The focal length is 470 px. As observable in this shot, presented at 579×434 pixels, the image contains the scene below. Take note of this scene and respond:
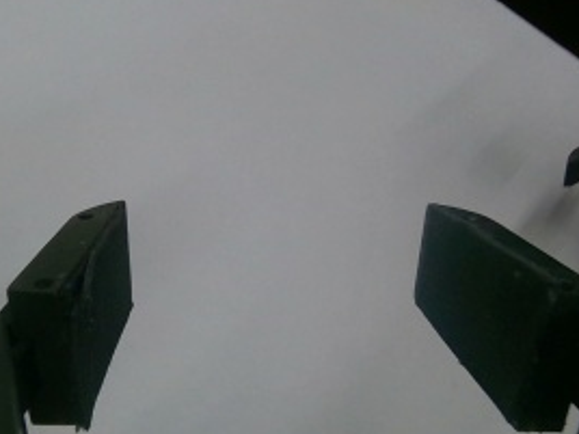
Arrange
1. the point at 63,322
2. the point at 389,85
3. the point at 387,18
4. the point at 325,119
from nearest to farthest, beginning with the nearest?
the point at 63,322, the point at 325,119, the point at 389,85, the point at 387,18

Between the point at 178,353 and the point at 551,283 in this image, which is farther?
the point at 178,353

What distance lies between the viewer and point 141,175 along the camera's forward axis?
244 mm

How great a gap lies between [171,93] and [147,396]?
0.177m

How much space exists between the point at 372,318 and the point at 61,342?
0.680ft

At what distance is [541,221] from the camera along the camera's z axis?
35.1cm

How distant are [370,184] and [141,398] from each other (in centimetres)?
19.0

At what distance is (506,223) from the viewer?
0.336 metres

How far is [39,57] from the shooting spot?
0.848 feet

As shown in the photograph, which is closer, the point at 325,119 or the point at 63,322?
the point at 63,322

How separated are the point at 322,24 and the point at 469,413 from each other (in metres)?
0.286

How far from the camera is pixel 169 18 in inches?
12.38

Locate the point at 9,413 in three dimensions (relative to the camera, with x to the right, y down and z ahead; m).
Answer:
(-0.032, 0.022, 0.049)

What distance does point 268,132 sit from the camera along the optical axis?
0.296 m

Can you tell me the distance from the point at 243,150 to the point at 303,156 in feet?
0.130

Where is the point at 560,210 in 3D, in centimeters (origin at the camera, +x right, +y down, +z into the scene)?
(19.3, -0.4, 36.5)

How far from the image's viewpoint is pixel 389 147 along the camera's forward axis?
0.332 m

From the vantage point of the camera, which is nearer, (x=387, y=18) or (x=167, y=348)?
(x=167, y=348)

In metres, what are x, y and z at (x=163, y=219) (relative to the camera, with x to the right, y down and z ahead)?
(-0.066, 0.001, 0.237)

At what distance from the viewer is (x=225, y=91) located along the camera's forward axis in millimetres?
300

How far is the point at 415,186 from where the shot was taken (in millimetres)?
322

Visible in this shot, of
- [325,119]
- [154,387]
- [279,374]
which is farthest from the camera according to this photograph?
[325,119]

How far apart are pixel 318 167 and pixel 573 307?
22.9cm
